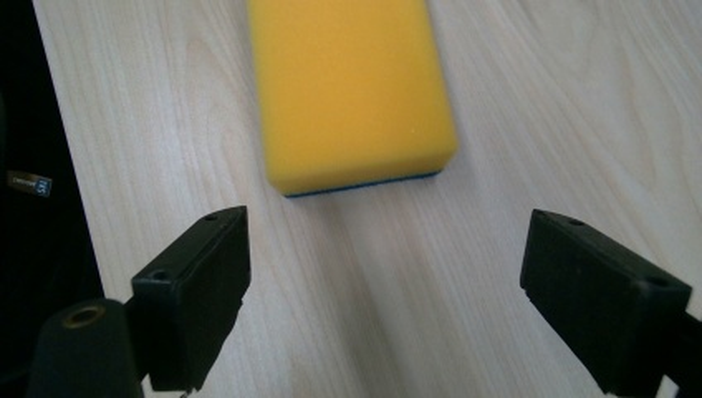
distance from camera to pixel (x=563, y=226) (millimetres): 82
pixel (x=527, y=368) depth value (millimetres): 148
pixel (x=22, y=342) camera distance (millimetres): 229
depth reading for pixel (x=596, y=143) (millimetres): 162
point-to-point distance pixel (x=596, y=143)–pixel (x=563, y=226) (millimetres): 107
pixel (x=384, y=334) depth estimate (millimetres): 151
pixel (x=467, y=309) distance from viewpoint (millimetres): 152
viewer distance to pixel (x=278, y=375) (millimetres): 148
